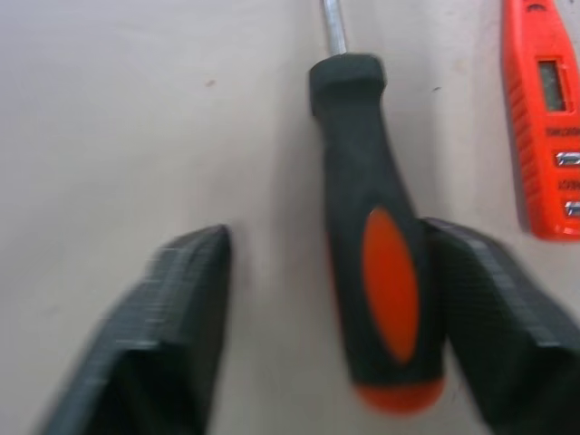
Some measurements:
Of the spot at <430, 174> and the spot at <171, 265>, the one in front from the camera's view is the spot at <171, 265>.
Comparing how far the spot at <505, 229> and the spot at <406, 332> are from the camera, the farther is the spot at <505, 229>.
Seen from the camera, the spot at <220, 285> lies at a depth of 8.8 cm.
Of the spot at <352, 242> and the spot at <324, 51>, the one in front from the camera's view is the spot at <352, 242>.
